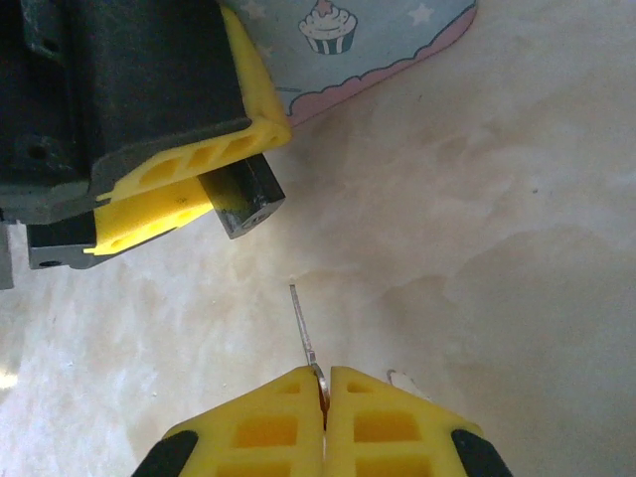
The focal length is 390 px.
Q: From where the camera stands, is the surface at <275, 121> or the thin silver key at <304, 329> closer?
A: the surface at <275, 121>
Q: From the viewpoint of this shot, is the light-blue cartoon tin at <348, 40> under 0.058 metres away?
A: no
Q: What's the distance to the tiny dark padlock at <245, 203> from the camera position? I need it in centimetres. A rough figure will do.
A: 12 centimetres
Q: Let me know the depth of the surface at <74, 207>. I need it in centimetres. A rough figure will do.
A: 8 centimetres
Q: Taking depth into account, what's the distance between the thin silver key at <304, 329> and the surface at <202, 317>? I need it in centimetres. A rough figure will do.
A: 6 centimetres
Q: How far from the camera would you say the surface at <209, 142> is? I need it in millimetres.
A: 91 millimetres
